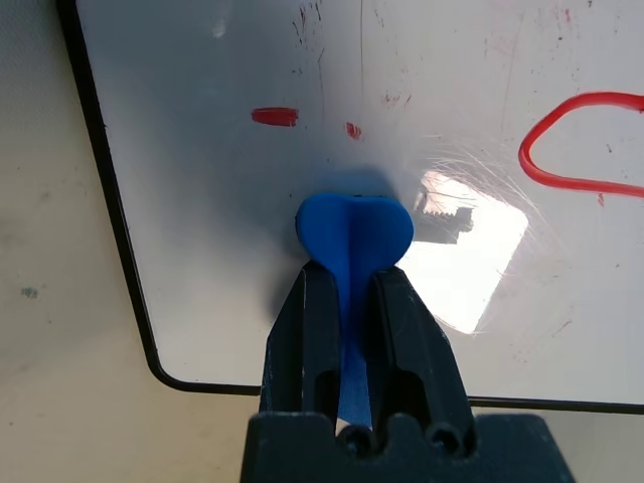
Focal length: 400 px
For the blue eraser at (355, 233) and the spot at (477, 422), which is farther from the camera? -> blue eraser at (355, 233)
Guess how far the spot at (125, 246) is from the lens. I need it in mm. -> 129
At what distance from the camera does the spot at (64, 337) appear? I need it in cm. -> 13.2
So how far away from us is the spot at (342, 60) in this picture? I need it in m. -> 0.104
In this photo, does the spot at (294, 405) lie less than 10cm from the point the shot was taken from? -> Yes
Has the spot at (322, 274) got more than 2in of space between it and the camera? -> Yes
